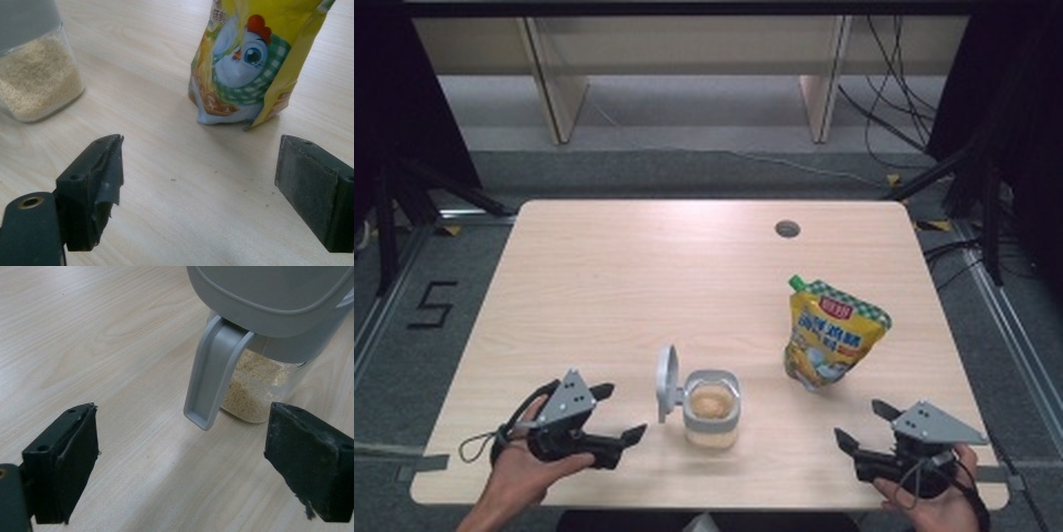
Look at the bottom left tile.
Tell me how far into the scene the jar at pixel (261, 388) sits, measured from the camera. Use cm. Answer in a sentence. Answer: The distance between the lens and the jar at pixel (261, 388) is 16.4 cm.
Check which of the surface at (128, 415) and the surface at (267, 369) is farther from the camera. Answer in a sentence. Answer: Of the two, the surface at (128, 415) and the surface at (267, 369), the farther is the surface at (128, 415).
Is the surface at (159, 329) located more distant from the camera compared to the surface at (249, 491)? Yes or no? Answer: yes
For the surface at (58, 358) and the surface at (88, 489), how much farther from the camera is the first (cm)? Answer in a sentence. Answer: The depth of the surface at (58, 358) exceeds that of the surface at (88, 489) by 7.3 cm.
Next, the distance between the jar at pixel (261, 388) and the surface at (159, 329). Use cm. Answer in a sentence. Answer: The direct distance between the jar at pixel (261, 388) and the surface at (159, 329) works out to 14.5 cm.
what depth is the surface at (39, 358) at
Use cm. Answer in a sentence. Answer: The photo places the surface at (39, 358) at a depth of 22.5 cm.
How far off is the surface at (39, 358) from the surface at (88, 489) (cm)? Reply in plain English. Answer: Straight-line distance, the surface at (88, 489) to the surface at (39, 358): 14.3 cm.
